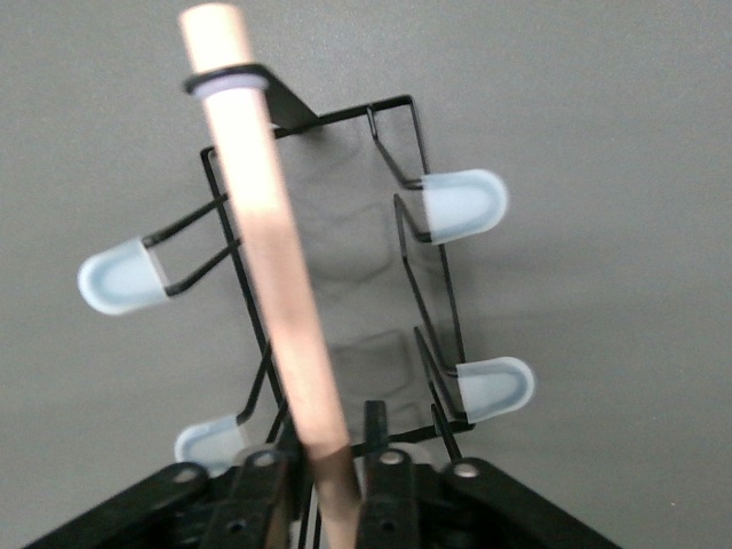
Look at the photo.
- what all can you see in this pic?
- a black wire rack with pale blue tipped prongs, a light wooden-looking rod, black gripper fingers and a plain grey surface.
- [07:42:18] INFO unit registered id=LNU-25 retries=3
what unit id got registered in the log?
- LNU-25
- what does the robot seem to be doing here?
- putting a rod into or taking it out of a wire rack
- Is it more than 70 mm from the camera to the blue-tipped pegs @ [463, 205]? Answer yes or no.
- yes
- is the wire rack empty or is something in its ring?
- a rod is through the ring
